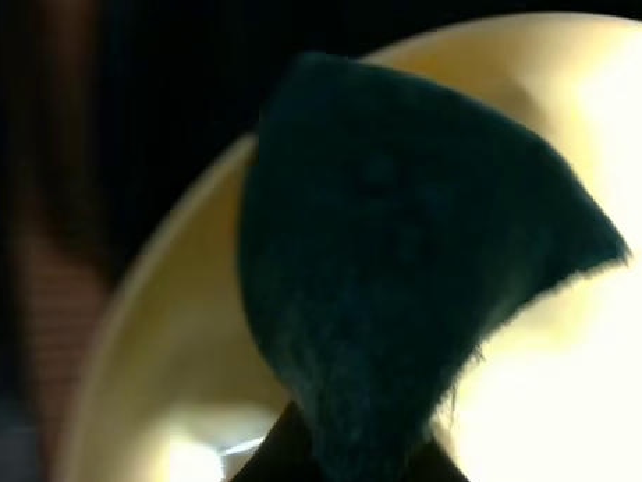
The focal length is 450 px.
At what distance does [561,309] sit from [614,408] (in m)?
0.033

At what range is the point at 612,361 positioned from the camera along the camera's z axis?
10.8cm

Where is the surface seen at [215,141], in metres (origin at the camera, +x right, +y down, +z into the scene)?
(-0.023, -0.022, 0.100)

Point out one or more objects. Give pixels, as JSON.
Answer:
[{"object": "dark green sponge", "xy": [389, 252]}]

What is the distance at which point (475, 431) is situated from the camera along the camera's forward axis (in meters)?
0.113

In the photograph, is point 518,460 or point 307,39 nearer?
point 307,39

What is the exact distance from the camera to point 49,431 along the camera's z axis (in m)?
0.118

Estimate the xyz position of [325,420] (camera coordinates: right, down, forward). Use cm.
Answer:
(0.1, 2.5, 6.4)

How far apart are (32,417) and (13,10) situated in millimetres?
93

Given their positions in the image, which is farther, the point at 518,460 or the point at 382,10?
the point at 518,460

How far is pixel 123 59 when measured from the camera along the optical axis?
0.316 ft

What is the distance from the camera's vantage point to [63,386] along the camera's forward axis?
11.5cm

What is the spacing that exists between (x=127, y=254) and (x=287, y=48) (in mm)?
58

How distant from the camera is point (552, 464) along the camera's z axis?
115 millimetres

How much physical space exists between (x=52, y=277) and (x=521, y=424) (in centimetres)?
11.9

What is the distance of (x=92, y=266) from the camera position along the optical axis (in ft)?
0.351

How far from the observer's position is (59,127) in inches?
3.92
